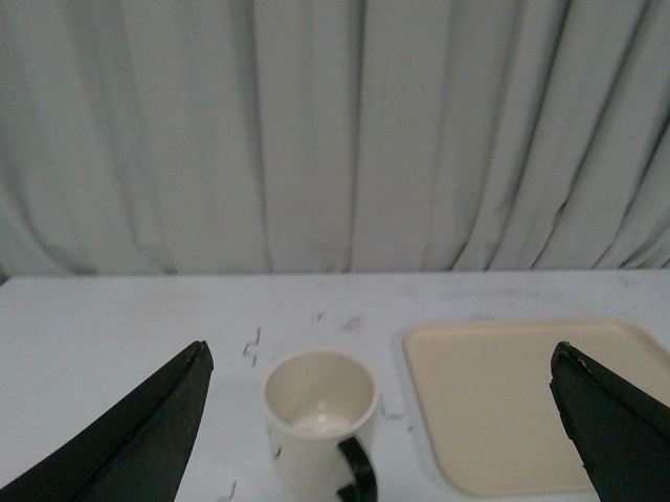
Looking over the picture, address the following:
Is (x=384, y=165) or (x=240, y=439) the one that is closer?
(x=240, y=439)

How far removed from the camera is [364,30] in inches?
17.12

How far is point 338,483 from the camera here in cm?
31.5

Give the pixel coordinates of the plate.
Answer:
(523,402)

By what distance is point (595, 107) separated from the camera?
19.12 inches

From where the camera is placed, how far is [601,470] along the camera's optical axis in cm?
8.4

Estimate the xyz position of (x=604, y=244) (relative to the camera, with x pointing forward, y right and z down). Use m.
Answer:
(0.618, 0.403, -0.019)

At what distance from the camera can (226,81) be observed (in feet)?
1.529

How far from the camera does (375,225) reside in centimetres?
57.3

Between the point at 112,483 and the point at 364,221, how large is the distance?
516mm

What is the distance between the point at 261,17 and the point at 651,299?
627 millimetres

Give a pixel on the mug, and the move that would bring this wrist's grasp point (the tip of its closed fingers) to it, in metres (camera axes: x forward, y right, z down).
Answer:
(316, 419), offset (0.299, -0.026, 0.135)

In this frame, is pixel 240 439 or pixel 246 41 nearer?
pixel 240 439

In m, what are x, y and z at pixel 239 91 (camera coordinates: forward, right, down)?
(0.474, -0.108, -0.189)

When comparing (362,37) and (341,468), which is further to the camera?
(362,37)

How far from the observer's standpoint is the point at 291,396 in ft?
1.231

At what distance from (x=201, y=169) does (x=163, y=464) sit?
0.483 metres

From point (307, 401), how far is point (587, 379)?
33.8 cm

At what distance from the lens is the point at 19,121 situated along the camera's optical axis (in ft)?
1.600
